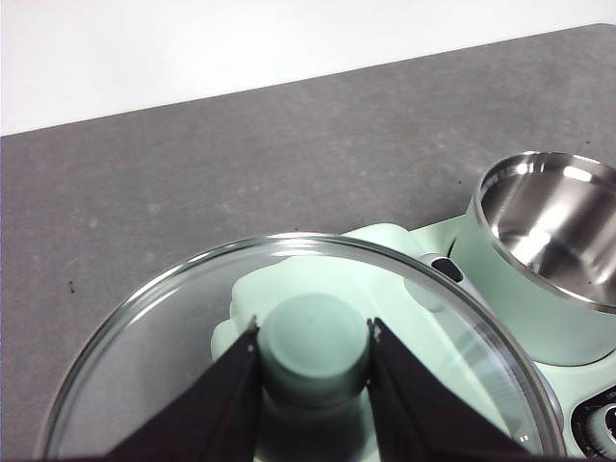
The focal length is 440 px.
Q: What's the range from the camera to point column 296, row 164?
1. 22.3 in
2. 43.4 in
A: 1.
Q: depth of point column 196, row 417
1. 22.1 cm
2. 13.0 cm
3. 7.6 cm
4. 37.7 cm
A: 3.
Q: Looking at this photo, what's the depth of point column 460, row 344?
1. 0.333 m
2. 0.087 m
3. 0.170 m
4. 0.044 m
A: 3.
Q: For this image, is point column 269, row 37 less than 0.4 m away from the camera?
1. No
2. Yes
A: 1.
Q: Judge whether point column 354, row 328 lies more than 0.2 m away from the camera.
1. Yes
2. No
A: 2.
